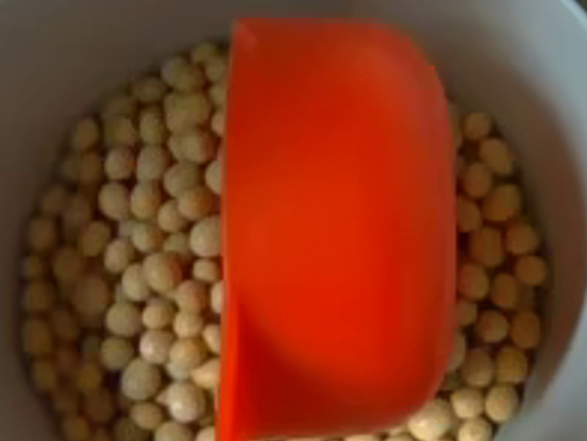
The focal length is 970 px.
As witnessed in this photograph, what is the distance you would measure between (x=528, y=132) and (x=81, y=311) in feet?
0.285

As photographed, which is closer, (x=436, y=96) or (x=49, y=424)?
(x=436, y=96)

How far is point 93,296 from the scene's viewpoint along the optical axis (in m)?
0.177

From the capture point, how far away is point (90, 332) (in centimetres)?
18.0

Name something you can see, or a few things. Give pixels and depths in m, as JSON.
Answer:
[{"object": "red scoop", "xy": [332, 221], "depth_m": 0.123}]

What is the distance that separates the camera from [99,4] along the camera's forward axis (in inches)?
6.65

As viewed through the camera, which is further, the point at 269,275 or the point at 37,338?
the point at 37,338

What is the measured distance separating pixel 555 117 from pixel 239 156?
0.065 meters

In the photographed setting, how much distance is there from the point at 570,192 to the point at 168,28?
0.079 m

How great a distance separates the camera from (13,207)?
17.8 cm

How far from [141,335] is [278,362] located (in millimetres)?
60

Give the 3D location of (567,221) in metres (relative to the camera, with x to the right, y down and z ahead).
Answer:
(0.046, 0.000, 0.169)

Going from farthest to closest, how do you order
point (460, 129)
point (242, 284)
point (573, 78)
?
point (460, 129), point (573, 78), point (242, 284)

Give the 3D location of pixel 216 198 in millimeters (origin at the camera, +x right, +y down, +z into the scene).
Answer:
(-14, -4, 177)

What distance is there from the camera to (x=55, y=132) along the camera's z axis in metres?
0.183

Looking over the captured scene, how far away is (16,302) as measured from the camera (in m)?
0.179

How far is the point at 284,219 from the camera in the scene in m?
0.122

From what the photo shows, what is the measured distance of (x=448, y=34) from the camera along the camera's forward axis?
172 millimetres
